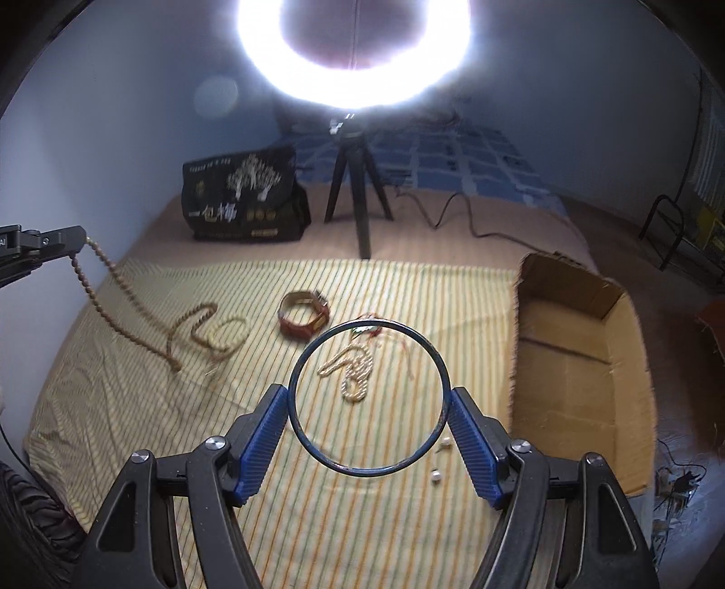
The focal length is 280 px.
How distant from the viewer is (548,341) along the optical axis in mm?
272

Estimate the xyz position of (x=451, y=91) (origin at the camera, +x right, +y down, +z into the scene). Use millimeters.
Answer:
(320, -823, 749)

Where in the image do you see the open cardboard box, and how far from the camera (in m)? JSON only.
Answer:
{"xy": [580, 363], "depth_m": 0.253}

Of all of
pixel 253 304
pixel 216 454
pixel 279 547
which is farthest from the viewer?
pixel 253 304

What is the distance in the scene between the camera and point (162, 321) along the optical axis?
326 millimetres

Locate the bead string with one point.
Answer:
(136, 308)

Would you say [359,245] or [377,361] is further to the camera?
[359,245]

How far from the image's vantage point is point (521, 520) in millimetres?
41

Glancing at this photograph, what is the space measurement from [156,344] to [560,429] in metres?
0.493

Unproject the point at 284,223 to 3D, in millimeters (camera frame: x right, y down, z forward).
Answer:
(-125, -142, 407)

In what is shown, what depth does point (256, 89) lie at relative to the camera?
0.744m

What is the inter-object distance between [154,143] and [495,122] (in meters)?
1.585

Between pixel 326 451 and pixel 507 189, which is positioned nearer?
pixel 326 451

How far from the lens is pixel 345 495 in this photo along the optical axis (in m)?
0.198

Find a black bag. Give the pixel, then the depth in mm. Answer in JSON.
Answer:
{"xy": [245, 204], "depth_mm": 395}

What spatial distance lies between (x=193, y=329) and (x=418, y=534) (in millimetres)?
343

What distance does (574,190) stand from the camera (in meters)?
1.269

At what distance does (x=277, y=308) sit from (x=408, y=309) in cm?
15.8

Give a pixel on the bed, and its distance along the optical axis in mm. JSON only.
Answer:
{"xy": [453, 249], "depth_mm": 402}

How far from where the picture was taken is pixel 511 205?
50.0 cm

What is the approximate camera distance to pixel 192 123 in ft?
1.791

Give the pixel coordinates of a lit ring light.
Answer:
(354, 86)

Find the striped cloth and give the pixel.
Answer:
[113,415]
